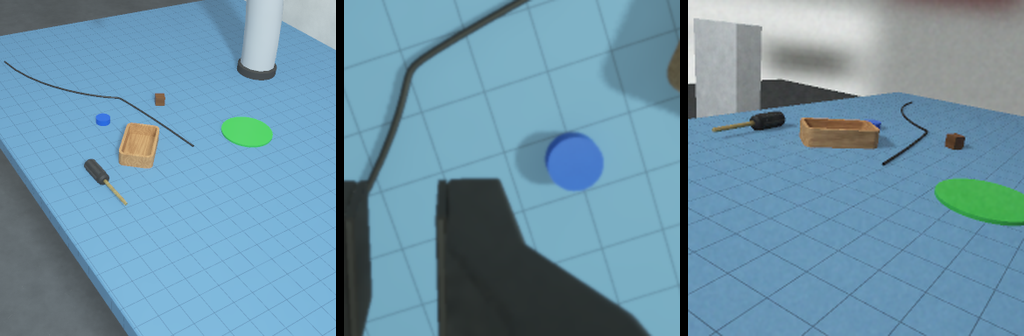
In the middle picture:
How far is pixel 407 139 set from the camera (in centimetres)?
37.1

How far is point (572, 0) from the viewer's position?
35.8cm

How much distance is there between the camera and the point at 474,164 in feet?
1.241

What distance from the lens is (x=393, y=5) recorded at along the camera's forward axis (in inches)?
13.81

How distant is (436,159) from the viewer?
37.6cm

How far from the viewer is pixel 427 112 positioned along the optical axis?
0.368 m
